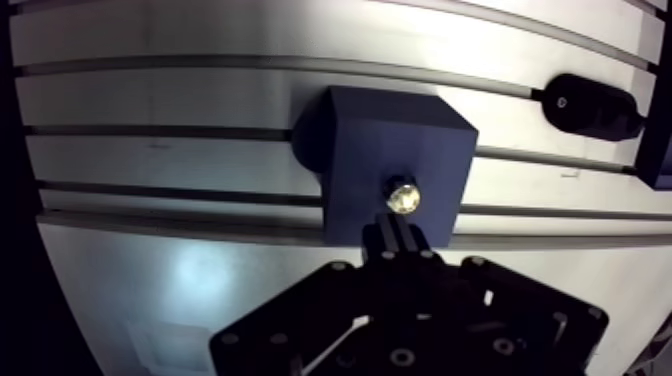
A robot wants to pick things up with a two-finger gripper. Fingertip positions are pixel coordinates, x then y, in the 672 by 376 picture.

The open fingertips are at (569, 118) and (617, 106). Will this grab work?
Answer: No

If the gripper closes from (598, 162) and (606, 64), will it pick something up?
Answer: Yes

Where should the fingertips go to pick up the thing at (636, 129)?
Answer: [[584, 147], [603, 76]]

